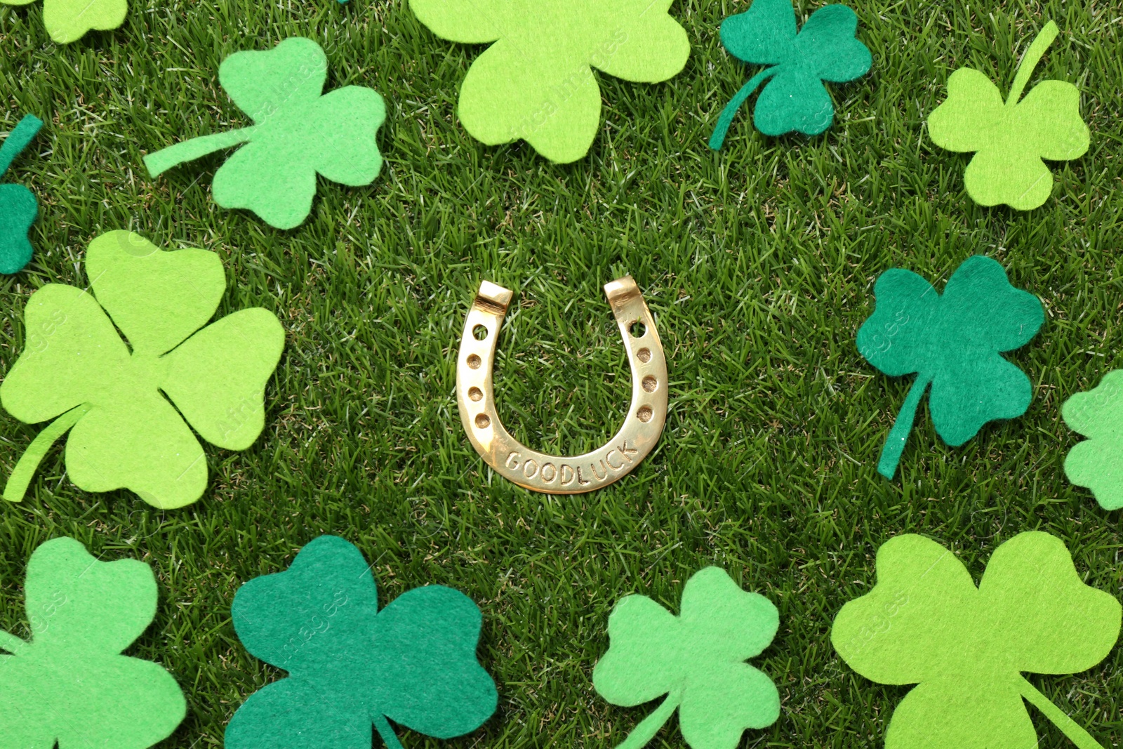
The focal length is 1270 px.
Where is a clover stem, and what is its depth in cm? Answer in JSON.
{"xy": [196, 149], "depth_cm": 53.9}
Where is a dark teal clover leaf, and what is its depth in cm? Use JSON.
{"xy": [950, 349], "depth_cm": 53.2}
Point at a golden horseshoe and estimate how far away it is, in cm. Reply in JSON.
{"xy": [557, 465], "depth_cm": 52.6}
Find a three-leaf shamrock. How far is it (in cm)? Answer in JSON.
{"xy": [286, 134], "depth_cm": 53.9}
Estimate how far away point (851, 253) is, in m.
0.54
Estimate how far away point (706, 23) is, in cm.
54.9
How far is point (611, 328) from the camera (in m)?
0.54
